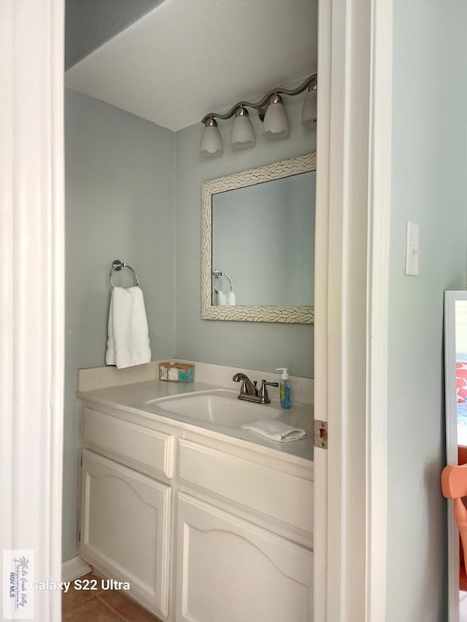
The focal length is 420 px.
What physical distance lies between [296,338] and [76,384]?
1.00 meters

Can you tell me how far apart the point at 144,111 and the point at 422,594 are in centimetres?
219

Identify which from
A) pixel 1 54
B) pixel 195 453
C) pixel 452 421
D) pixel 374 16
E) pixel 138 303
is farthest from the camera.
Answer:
pixel 138 303

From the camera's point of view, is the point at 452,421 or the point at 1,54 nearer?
the point at 1,54

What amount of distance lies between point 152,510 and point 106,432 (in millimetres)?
371

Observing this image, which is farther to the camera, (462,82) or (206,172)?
(206,172)

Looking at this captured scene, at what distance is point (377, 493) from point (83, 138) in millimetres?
1844

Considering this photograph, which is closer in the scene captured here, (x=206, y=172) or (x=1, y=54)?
(x=1, y=54)

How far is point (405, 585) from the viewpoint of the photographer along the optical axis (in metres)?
1.01

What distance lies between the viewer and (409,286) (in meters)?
1.01

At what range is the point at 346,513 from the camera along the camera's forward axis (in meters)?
0.91

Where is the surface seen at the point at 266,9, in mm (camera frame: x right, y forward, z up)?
(108, 1368, 978)

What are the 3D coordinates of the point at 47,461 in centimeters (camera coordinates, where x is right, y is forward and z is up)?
(-21, 49, -17)

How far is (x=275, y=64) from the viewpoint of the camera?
167 cm

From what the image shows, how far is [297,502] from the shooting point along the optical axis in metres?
1.11

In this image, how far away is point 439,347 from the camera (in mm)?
1186

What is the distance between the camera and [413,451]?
105 centimetres

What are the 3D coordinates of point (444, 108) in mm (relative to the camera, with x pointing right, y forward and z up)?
(594, 1186, 570)

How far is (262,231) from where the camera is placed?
6.24 feet

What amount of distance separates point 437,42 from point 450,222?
1.58 ft

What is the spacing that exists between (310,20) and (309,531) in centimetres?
158

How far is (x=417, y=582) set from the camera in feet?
3.48

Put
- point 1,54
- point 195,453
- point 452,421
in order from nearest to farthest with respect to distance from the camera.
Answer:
point 1,54, point 452,421, point 195,453
